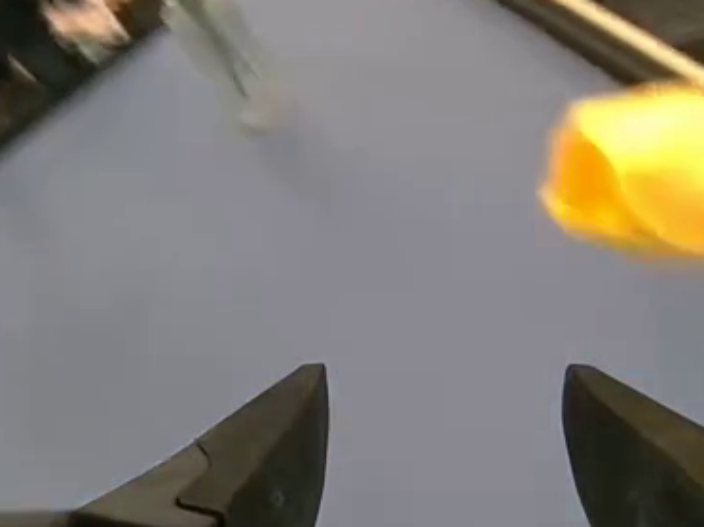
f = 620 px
range to the surface at column 21, row 436 = 51 cm
depth diff the surface at column 19, row 294 - the surface at column 388, row 285 = 14 cm
the surface at column 403, row 454 distance to camera = 39 cm
the surface at column 589, row 357–the surface at column 21, row 436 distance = 45 cm
farther item, the surface at column 589, row 357 vs the surface at column 92, row 131 = the surface at column 92, row 131
the surface at column 156, row 328 observed depth = 51 cm
3D distance between the surface at column 19, row 294 and the surface at column 403, row 454 = 41 cm
distance between the surface at column 92, row 131 and the surface at column 156, row 328 = 28 cm
